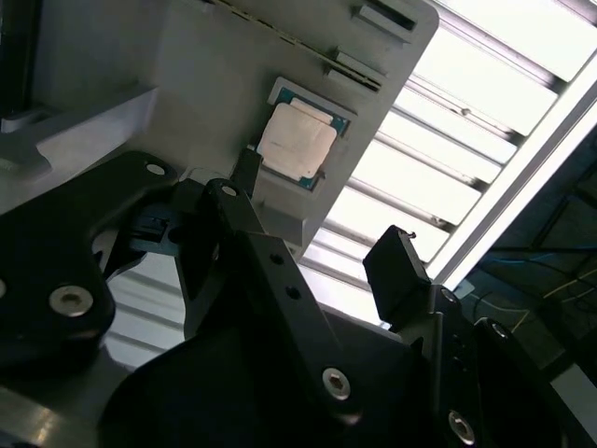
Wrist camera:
Identify whichever of pixel column 350, row 287 and pixel column 293, row 123 lies farther from the camera. -> pixel column 350, row 287
Which is further into the scene, pixel column 547, row 331 or pixel column 425, row 80? -> pixel column 547, row 331
Quick check: how far is pixel column 387, row 122 from pixel column 480, row 199, in millimetres? Digits only. -> 98
depth from camera for pixel column 387, row 122
Report lengths in millimetres. Digits only. -> 253
